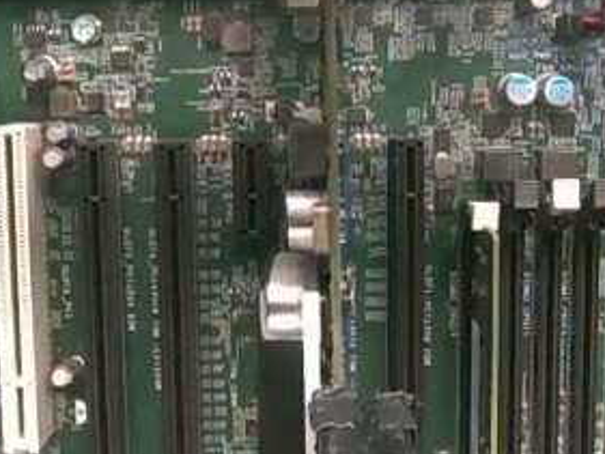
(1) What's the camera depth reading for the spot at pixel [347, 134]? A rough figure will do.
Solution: Its depth is about 226 millimeters.
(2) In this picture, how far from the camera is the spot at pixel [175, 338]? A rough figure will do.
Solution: Roughly 234 millimeters.
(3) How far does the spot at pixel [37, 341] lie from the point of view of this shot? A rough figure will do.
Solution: About 225 millimeters from the camera.
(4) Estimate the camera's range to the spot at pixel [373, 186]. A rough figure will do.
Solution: Around 227 millimeters.
